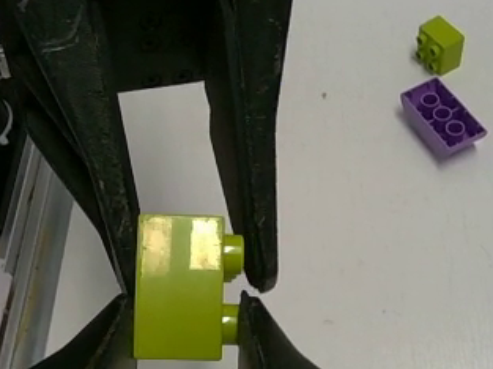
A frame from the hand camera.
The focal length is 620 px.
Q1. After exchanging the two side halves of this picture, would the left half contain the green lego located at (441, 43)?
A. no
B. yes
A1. B

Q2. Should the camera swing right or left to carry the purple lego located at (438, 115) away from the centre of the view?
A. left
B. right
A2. A

